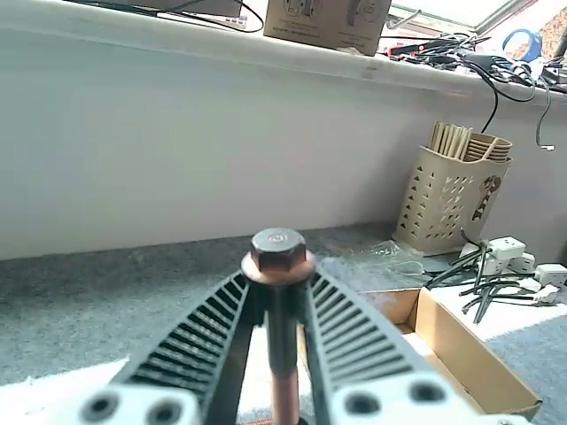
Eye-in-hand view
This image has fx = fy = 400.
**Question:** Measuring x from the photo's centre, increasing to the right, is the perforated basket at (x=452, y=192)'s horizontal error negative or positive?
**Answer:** Positive

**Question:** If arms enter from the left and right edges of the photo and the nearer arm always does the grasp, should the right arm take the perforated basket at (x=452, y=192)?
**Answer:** Yes

